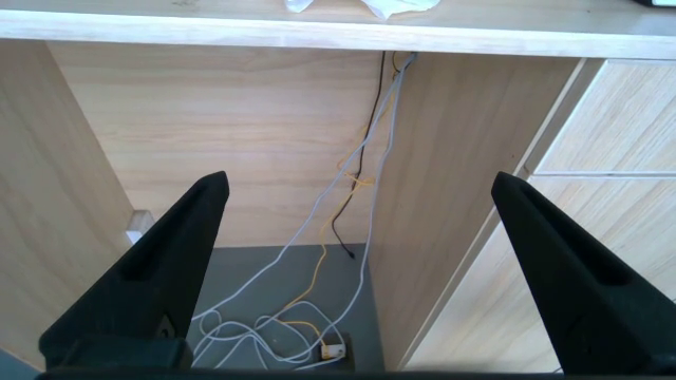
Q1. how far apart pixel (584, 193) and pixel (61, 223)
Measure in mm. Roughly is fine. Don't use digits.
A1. nine hundred nineteen millimetres

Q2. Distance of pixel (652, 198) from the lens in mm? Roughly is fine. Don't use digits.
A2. four hundred sixty-eight millimetres

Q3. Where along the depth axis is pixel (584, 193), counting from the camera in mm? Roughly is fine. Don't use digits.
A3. four hundred forty-six millimetres

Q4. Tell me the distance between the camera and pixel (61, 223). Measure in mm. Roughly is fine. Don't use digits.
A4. seven hundred ten millimetres

